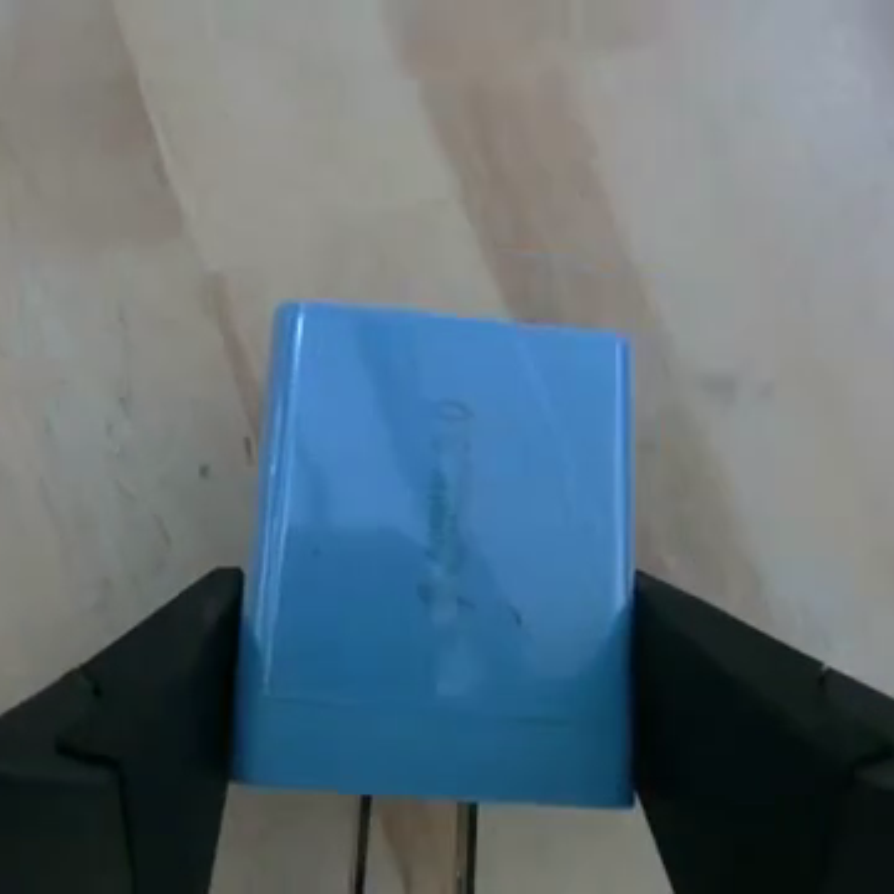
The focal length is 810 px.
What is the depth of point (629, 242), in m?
0.14
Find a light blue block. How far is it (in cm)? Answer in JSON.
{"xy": [445, 559], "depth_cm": 9.3}
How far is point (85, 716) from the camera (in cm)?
6.6
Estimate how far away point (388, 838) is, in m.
0.11
